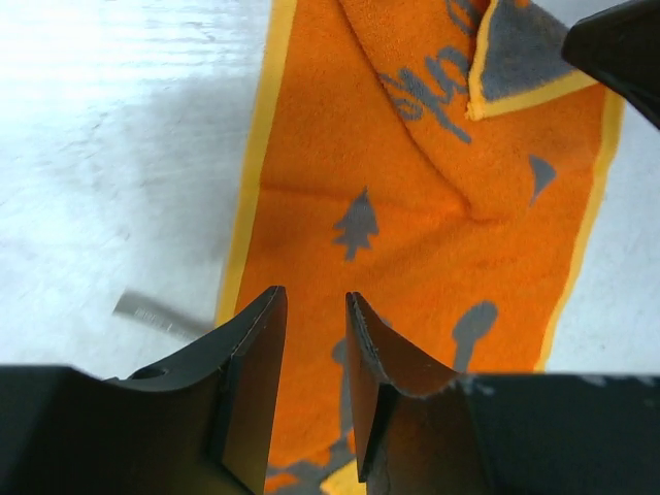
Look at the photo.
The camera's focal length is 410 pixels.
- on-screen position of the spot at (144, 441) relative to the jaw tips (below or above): below
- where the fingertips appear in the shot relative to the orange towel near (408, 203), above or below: below
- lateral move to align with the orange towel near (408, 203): 0.047m to the right
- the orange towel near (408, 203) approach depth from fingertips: 0.076m
